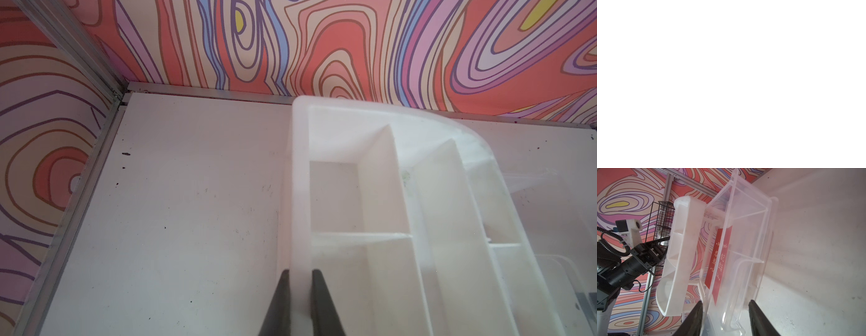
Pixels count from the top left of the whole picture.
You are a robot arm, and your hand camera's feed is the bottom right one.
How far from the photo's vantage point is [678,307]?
0.206 m

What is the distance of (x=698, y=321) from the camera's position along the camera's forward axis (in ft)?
0.258

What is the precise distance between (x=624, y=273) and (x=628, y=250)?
0.210ft

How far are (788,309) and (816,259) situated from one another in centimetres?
11.1

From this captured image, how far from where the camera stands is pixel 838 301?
14.3 cm

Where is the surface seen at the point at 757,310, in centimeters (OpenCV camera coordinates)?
(2.5, 4.5, 7.7)

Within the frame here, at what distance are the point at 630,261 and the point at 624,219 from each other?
1.418ft

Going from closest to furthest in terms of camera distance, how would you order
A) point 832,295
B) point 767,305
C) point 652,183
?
point 832,295 → point 767,305 → point 652,183

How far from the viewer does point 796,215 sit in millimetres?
223

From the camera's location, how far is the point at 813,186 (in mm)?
204

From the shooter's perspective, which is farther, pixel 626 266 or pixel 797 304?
pixel 626 266

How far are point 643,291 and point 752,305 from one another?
768 mm

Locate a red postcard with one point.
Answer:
(714, 261)

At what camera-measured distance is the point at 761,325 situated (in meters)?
0.063

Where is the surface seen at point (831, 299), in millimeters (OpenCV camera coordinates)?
(167, 71, 150)

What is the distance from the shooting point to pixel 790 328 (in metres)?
0.190

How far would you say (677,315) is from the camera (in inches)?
8.23

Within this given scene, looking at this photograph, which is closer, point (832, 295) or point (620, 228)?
point (832, 295)
